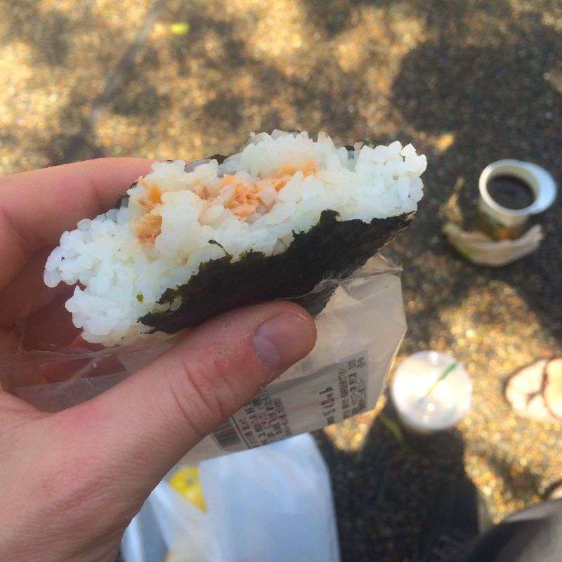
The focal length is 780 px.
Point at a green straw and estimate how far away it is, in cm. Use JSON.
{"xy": [439, 380], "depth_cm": 85.9}
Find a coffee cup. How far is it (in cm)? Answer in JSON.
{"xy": [512, 197], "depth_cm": 95.4}
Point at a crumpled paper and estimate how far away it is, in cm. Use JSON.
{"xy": [492, 246], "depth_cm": 92.4}
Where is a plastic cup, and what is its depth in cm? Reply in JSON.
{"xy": [438, 400], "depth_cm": 86.2}
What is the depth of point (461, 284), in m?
0.944
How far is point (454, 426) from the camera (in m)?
0.870
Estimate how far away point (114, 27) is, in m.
1.169
